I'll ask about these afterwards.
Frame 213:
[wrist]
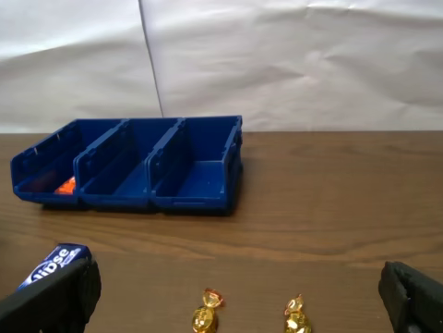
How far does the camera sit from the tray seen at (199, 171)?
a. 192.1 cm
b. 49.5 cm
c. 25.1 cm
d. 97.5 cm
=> b
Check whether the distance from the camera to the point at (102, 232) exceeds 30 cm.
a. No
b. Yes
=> b
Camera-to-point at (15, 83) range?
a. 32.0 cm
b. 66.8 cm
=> b
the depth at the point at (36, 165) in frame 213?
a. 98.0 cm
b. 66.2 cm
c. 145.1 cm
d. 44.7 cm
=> d
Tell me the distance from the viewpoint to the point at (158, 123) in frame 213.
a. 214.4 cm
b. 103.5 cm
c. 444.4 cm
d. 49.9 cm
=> d
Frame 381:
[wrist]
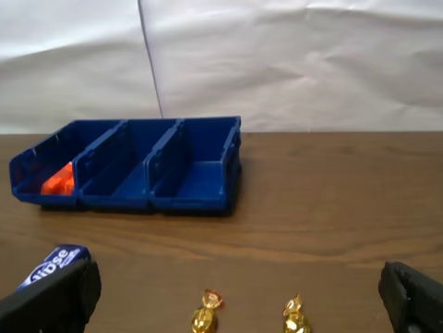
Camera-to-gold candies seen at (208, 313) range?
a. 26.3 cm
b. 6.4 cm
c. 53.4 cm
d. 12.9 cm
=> a
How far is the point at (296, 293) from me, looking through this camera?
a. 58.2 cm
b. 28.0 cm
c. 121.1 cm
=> b
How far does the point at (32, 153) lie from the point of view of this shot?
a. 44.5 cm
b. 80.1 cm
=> a
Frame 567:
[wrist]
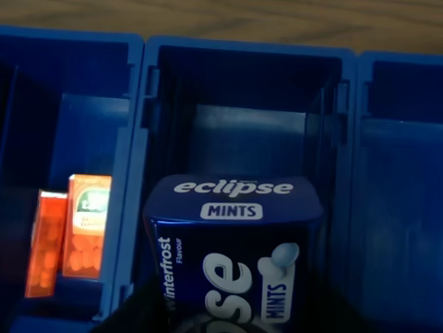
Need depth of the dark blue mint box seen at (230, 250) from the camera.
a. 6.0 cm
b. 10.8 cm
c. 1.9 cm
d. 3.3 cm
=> a
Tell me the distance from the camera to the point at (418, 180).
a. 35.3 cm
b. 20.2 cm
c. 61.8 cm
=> b
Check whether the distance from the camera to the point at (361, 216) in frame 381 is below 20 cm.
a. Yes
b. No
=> b
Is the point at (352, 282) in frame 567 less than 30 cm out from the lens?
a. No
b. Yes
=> b
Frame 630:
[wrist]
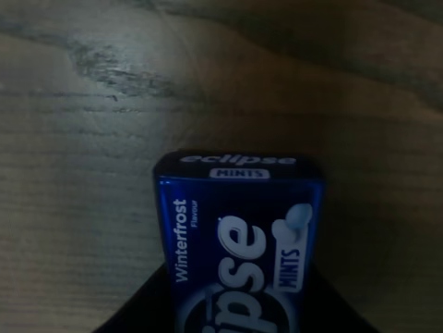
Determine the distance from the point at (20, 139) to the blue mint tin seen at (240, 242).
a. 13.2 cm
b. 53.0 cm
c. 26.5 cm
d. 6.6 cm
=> d
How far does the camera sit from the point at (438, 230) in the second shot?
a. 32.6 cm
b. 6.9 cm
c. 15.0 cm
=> a
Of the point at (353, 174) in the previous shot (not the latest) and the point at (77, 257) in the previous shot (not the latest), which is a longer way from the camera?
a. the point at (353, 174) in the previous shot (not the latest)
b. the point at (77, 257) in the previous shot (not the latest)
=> b
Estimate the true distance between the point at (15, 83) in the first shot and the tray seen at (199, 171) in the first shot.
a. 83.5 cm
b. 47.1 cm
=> b
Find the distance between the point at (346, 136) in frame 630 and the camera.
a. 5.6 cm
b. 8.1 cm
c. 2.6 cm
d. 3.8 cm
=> b
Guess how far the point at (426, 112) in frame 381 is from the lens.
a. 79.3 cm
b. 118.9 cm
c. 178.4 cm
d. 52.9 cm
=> d
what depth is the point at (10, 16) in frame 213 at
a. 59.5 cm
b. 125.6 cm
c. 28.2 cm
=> a
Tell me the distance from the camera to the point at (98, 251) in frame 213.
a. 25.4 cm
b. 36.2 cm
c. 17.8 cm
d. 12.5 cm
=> b
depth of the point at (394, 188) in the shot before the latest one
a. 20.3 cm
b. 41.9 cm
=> a
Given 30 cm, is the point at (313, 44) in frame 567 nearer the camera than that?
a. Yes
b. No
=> a
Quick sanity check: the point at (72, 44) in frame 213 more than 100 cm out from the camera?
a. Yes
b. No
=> b
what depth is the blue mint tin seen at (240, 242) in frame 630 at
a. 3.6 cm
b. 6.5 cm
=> b
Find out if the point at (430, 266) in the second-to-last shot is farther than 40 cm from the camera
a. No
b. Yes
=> a
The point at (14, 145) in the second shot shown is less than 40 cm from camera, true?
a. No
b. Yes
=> a
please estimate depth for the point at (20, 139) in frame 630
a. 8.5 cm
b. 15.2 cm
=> a
